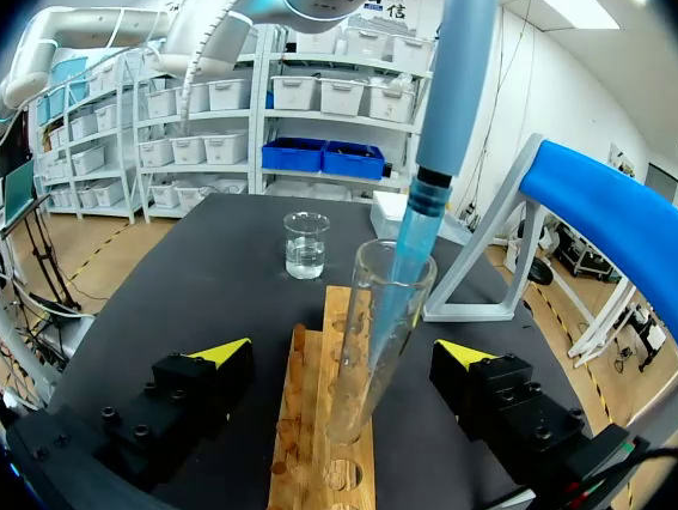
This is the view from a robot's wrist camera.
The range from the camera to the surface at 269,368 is 243 millimeters.
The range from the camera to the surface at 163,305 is 284 millimeters.
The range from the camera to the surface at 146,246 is 1618 millimeters.
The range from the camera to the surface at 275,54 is 1232 millimeters.
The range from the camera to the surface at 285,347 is 269 millimeters.
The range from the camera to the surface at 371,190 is 2204 millimeters.
